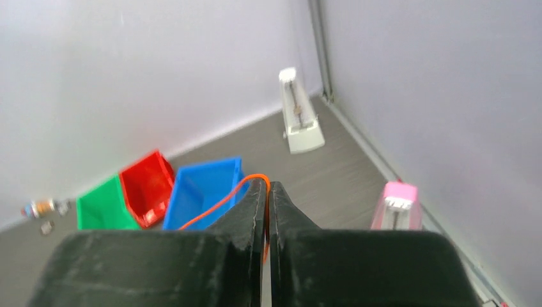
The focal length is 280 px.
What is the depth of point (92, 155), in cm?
77.9
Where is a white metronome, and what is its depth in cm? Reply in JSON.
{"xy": [303, 134], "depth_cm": 67.7}
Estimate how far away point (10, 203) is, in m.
0.80
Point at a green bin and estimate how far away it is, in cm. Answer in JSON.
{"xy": [102, 211], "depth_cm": 74.6}
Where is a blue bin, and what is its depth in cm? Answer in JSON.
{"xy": [206, 180], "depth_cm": 64.8}
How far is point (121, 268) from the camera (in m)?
0.03
